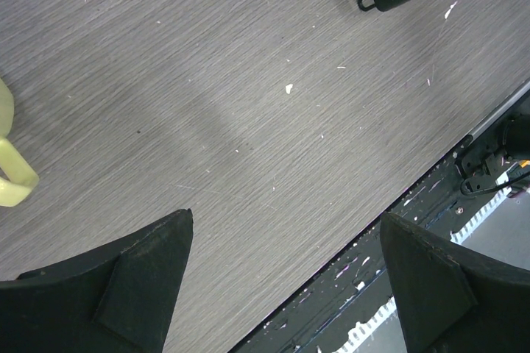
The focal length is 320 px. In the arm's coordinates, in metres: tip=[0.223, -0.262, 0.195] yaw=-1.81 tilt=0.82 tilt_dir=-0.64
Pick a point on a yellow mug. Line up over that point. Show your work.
Yellow mug: at (1, 191)
Where the gripper would land: (219, 173)
Error right in the picture ≈ -0.136 m
Error up in the picture ≈ 0.007 m (as if seen from straight overhead; perspective puts the point's pixel below the landing spot)
Picture right, in the arm's axes = (cos(yaw), sin(yaw)) = (cos(-1.81), sin(-1.81)) = (-0.237, -0.972)
Picture up, in the arm's axes = (-sin(yaw), cos(yaw)) = (0.972, -0.237)
Move = error right × picture right + error up × picture up = -0.136 × (-0.237, -0.972) + 0.007 × (0.972, -0.237) = (0.039, 0.131) m
Goal = tip + move = (0.223, -0.262) + (0.039, 0.131) = (0.262, -0.131) m
Distance to move = √(0.039² + 0.131²) = 0.137 m
Already lined up (within 0.02 m)? 0.137 ≥ 0.02, so no
